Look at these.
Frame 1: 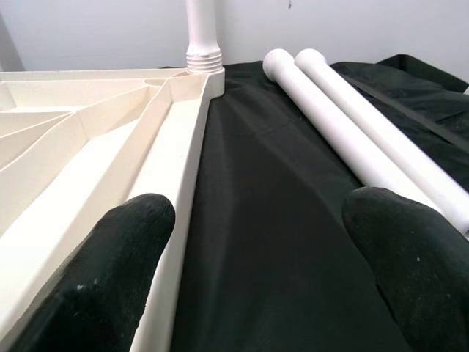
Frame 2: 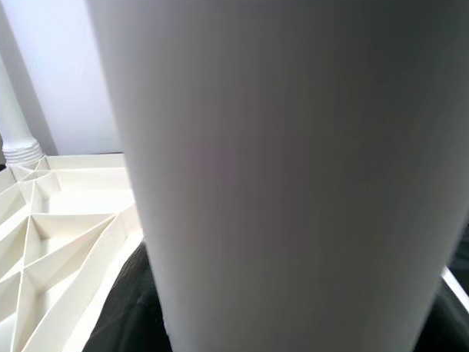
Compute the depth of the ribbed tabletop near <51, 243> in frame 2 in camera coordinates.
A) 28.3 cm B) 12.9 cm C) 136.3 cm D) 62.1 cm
A
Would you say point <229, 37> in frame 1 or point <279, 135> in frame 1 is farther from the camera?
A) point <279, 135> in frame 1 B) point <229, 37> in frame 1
B
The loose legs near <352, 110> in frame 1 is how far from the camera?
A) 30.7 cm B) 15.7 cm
A
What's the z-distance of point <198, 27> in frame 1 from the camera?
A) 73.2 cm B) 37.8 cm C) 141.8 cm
B
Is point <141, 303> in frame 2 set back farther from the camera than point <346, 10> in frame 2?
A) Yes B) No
A
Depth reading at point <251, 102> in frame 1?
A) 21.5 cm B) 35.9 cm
B
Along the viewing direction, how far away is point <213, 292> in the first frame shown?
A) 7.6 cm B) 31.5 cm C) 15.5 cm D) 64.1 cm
C
